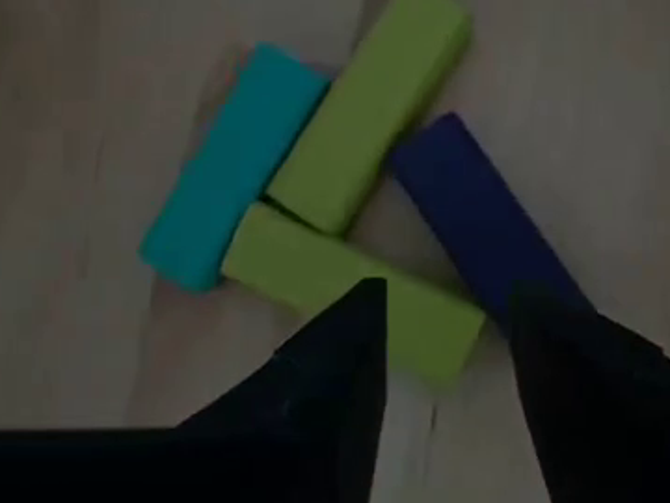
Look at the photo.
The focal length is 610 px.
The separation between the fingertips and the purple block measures 58 mm.
